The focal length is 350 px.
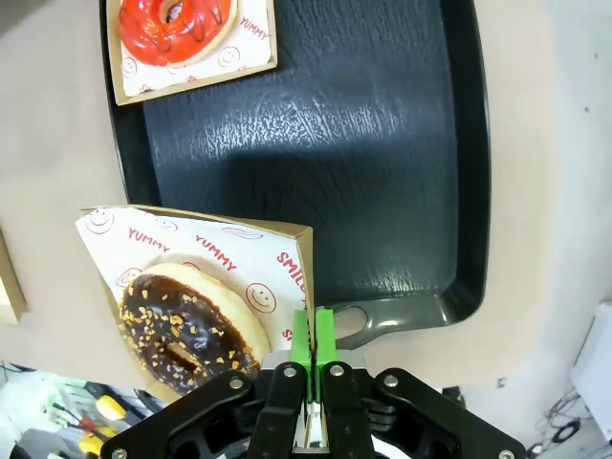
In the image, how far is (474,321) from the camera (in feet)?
1.004

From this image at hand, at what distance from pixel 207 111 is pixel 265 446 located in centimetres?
24.7

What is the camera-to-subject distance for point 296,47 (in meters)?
0.232

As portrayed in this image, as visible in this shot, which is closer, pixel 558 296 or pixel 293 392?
pixel 293 392

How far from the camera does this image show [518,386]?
1418mm

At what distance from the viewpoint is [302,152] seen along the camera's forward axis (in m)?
0.261

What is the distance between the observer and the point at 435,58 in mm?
224

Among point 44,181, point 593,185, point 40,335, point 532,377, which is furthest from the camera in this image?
point 532,377

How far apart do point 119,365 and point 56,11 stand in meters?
0.423

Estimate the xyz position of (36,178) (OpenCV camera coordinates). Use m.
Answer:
(-0.299, -0.065, 0.297)

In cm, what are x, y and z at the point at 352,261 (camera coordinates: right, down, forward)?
(3.8, 2.0, 29.0)

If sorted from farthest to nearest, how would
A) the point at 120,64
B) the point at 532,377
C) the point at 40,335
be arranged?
the point at 532,377
the point at 40,335
the point at 120,64

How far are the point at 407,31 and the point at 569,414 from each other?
2.373 m

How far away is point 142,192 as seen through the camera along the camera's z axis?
0.888 ft

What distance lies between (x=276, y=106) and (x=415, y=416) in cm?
22.9

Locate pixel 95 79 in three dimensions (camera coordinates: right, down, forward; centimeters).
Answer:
(-19.6, -14.6, 25.6)

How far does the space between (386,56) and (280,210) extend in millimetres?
147

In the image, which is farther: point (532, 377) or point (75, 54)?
point (532, 377)

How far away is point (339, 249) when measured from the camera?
0.287 m

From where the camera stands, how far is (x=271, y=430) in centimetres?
7.6

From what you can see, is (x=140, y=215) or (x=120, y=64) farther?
(x=120, y=64)

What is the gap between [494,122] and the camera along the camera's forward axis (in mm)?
240

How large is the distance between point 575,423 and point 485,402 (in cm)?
92.8
